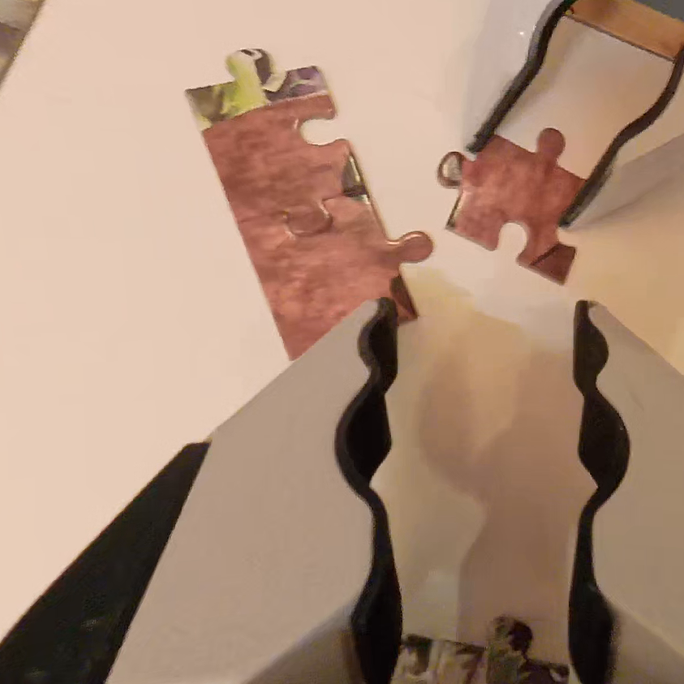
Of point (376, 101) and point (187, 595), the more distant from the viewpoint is point (376, 101).
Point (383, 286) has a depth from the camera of 6 inches.
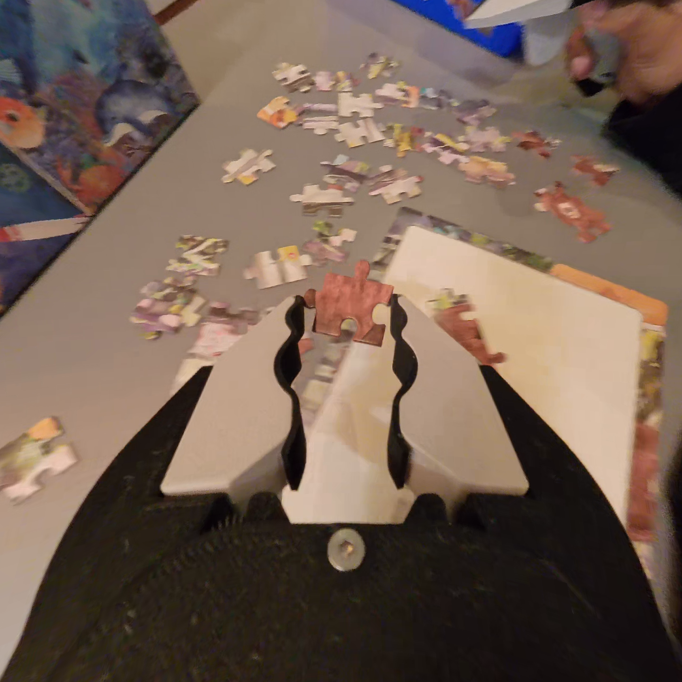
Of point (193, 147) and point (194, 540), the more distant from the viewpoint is point (193, 147).
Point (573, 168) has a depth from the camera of 11 inches.
